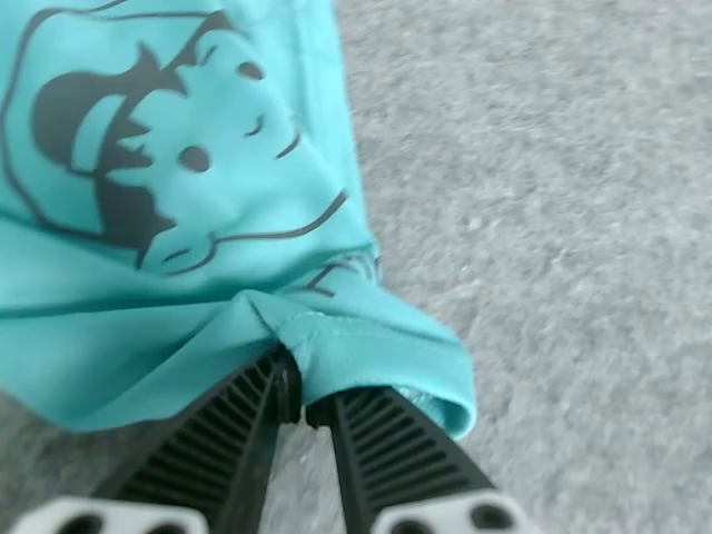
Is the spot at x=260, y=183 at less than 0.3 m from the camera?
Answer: Yes.
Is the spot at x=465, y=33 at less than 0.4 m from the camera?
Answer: Yes.
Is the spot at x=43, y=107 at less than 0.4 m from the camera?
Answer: Yes.
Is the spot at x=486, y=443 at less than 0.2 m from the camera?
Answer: Yes.
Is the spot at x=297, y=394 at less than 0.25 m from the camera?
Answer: Yes.
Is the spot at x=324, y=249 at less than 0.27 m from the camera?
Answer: Yes.
